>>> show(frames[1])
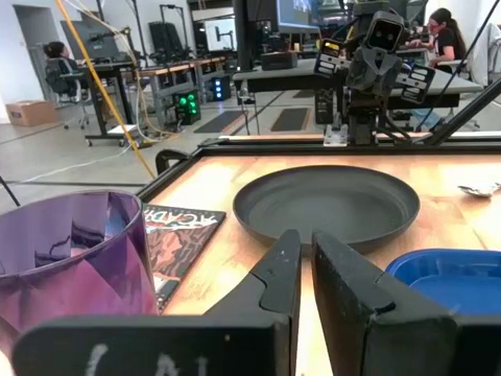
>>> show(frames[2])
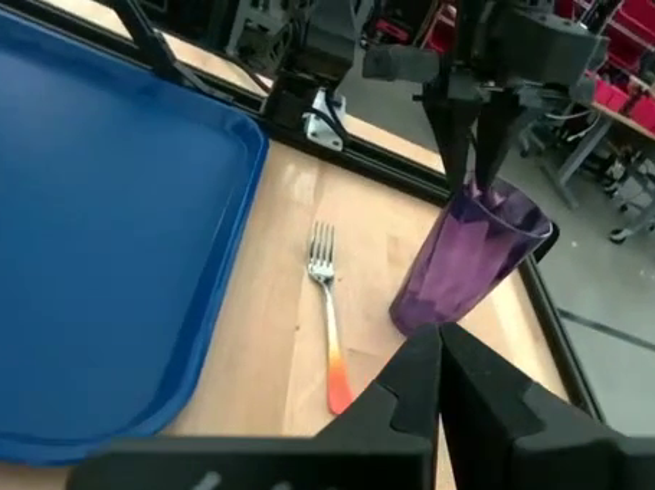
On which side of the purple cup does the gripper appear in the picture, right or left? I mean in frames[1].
right

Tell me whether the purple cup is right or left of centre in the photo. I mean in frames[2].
right

